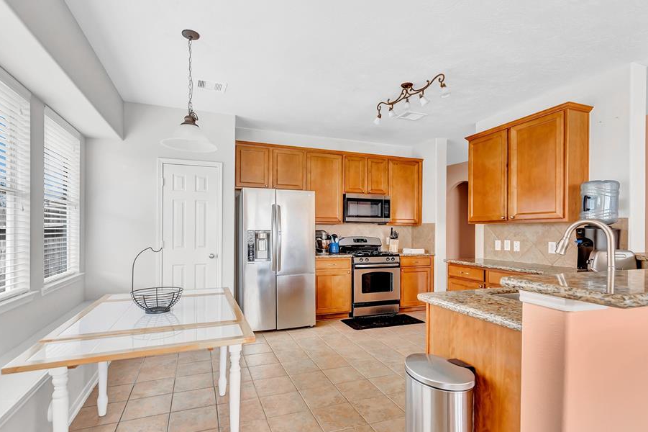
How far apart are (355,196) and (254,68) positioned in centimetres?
257

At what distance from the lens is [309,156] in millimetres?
4830

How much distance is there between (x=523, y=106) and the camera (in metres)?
3.67

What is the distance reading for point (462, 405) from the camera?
53.9 inches

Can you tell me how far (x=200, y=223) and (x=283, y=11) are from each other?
2.48 meters

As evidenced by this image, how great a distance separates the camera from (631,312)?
3.89ft

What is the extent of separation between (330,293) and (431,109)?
2662mm

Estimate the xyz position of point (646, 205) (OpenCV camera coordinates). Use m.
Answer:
(3.81, -0.12, 3.98)

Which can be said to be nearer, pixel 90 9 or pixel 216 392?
pixel 90 9

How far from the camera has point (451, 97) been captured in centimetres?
354

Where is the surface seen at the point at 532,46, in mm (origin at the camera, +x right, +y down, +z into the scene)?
(1549, -1256, 2534)

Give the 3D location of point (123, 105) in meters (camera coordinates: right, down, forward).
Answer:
(-2.13, -1.17, 3.61)

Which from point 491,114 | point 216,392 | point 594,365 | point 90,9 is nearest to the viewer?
point 594,365

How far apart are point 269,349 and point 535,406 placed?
2785 mm

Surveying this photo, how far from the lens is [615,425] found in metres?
1.17

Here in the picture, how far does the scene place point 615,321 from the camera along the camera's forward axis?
1156mm

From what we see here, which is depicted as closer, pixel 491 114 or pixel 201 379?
pixel 201 379

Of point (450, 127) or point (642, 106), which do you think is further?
point (450, 127)

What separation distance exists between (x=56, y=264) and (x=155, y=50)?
1.95m

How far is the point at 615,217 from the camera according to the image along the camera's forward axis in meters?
2.73

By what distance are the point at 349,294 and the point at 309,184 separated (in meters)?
1.66

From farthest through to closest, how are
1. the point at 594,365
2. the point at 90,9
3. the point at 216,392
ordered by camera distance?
1. the point at 216,392
2. the point at 90,9
3. the point at 594,365

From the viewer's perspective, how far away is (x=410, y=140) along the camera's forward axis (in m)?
5.30
